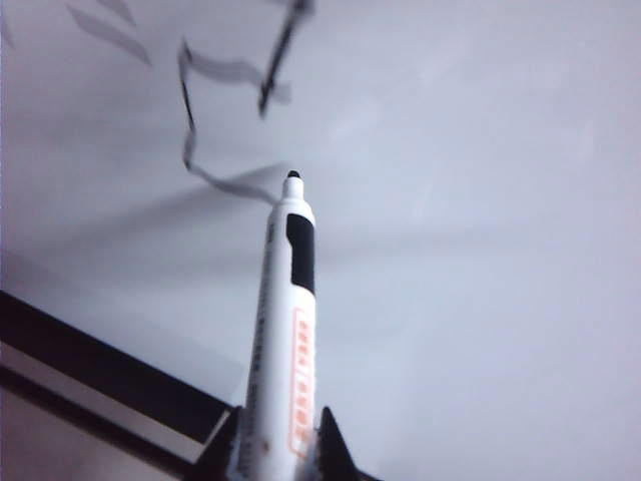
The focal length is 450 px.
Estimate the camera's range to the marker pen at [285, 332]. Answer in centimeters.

10.4cm

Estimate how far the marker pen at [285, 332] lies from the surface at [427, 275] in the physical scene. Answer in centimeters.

14.3cm

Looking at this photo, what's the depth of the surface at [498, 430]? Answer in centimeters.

25.9cm

